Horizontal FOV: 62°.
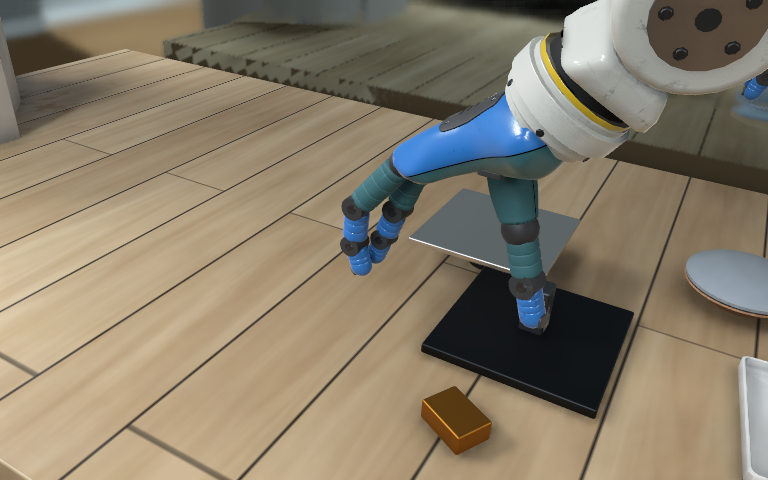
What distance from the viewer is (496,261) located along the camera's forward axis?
1.883 ft

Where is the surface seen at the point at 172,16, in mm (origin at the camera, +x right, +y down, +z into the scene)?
(-434, -459, 1325)

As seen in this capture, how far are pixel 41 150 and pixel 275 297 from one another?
49.0 cm

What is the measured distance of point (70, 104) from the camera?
1.051 meters

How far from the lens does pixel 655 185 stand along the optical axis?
87.9 cm

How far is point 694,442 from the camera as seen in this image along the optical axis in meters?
0.481

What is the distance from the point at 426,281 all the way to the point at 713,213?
41.3 centimetres

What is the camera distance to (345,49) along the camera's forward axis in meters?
1.157

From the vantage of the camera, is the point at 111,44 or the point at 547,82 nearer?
the point at 547,82

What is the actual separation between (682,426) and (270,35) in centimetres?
100.6

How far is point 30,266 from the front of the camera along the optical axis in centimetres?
64.2

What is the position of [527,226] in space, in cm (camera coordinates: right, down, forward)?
(8.2, -0.8, 37.0)

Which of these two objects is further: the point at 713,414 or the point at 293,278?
the point at 293,278

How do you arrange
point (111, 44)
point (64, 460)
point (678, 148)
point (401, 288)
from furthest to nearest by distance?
point (111, 44), point (678, 148), point (401, 288), point (64, 460)

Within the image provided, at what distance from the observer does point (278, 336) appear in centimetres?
56.6

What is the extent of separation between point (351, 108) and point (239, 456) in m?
0.747

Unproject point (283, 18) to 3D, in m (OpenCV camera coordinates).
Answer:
(-0.186, -0.410, 1.194)

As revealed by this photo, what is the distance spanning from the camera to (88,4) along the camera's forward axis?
143.2cm

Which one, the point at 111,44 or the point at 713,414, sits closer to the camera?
the point at 713,414

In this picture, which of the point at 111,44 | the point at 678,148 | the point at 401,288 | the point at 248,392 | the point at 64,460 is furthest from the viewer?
the point at 111,44

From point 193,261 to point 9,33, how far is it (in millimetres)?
1320

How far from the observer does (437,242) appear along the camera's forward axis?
1.963 feet

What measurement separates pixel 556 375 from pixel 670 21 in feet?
1.118
